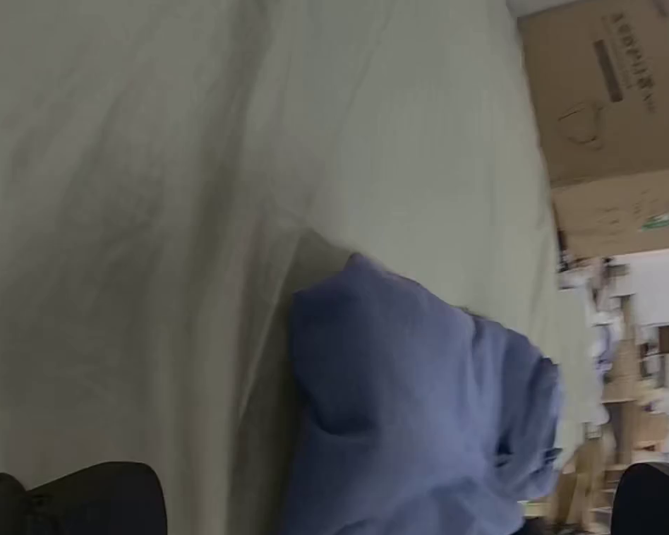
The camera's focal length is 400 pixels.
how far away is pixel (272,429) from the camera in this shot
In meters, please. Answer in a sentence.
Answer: Pixel (272,429) appears at a camera distance of 0.170 m.
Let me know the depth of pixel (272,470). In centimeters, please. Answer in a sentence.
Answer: Pixel (272,470) has a depth from the camera of 16.6 cm.
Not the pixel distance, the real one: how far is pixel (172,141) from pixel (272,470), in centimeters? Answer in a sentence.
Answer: The actual distance between pixel (172,141) and pixel (272,470) is close to 14.6 cm.
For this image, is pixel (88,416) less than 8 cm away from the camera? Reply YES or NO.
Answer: NO
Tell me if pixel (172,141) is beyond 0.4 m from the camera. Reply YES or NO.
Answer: NO
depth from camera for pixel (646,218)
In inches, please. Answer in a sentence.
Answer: The camera sees pixel (646,218) at a depth of 33.1 in.
